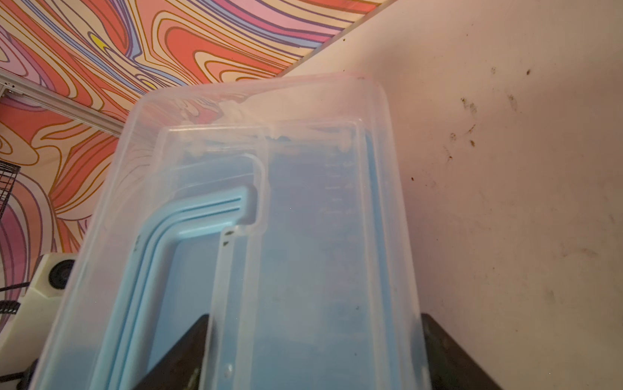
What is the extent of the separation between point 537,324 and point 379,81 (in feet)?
0.727

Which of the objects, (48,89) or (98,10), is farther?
(48,89)

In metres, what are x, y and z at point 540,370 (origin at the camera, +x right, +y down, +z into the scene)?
(0.116, 0.083, 0.131)

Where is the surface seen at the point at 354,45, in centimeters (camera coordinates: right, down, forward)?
(5.3, -17.3, 30.5)

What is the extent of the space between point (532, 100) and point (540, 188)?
0.058 m

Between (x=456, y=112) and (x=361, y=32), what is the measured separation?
0.574 feet

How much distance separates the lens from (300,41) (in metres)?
0.389

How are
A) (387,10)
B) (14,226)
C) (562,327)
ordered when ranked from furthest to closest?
(14,226) > (387,10) > (562,327)

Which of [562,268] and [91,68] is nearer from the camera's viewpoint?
[562,268]

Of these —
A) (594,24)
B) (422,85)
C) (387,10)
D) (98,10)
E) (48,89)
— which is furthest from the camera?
(48,89)

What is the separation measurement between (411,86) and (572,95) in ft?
0.363

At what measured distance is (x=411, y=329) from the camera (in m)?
0.102

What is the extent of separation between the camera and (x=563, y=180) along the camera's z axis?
14.3 cm

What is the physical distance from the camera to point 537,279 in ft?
0.459

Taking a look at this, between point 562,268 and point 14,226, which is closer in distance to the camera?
point 562,268

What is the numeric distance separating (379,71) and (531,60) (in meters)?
0.129

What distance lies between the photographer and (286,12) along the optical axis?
0.353 meters

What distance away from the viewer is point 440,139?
7.81 inches

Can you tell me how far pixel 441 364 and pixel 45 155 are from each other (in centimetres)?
91.6

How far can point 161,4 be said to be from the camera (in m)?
0.373

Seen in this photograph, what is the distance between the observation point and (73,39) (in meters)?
0.464

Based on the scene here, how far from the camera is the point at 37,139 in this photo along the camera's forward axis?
62.4cm

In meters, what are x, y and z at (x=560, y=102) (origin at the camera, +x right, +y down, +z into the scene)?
(0.154, -0.054, 0.154)
